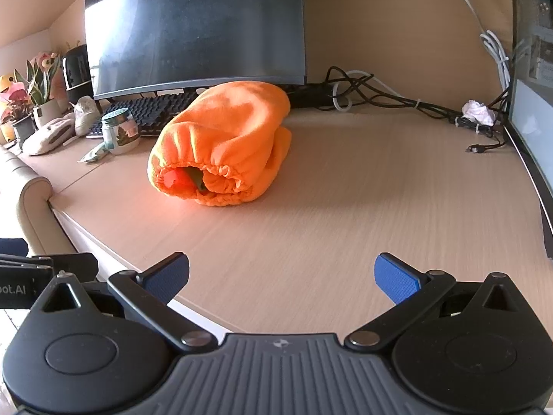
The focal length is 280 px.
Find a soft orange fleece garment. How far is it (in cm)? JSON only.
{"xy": [229, 134], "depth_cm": 30.8}
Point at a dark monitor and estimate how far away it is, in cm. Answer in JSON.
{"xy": [195, 7], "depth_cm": 44.7}
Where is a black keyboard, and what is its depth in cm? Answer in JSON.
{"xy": [152, 114], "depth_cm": 57.2}
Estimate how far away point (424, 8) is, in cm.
41.6
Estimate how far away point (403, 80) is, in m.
0.514
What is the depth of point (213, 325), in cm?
20.1
